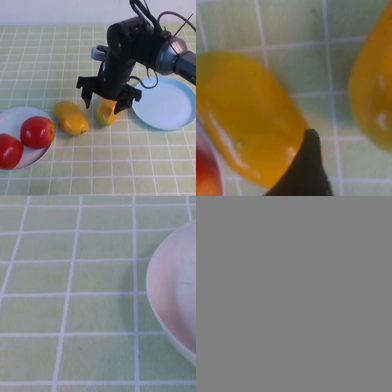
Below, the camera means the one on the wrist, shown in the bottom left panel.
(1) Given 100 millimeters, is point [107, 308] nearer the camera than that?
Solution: no
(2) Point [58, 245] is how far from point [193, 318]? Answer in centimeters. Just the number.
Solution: 13.6
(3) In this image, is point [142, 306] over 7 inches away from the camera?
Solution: yes
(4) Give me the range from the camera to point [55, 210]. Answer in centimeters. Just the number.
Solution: 42.6
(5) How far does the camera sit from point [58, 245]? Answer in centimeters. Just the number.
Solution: 38.2
